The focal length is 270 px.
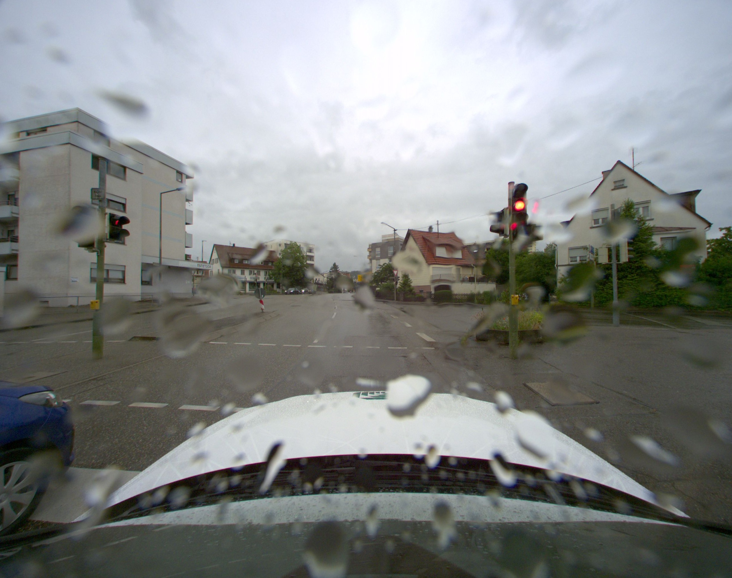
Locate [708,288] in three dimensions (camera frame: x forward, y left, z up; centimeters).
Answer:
(1650, -2034, -6)

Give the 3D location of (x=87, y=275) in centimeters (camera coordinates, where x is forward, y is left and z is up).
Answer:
(2095, 2172, 92)

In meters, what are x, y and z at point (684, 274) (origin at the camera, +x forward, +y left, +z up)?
(16.85, -19.27, 0.81)

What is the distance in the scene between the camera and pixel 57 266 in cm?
2019

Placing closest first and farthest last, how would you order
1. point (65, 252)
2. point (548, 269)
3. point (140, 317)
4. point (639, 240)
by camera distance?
point (140, 317) < point (639, 240) < point (65, 252) < point (548, 269)

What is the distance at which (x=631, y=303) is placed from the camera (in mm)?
18265

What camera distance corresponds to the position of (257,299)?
576 inches

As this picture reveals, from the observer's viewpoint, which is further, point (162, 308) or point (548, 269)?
point (548, 269)

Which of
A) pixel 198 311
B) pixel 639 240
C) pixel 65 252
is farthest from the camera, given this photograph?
pixel 65 252

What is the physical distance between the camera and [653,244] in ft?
58.7

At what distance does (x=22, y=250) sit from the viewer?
825 inches

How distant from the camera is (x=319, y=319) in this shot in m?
13.0

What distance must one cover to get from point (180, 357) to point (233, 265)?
239 feet

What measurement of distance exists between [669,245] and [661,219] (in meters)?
1.86

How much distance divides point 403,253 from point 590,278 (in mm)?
21416

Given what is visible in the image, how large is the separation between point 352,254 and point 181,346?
55987 millimetres

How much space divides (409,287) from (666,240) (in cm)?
2067

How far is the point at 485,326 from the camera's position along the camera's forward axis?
295 inches

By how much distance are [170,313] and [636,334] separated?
814 inches

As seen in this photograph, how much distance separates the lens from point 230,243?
7549cm

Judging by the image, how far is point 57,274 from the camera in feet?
66.0

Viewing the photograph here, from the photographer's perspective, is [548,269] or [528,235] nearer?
[528,235]

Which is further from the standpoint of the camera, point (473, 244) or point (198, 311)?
point (473, 244)
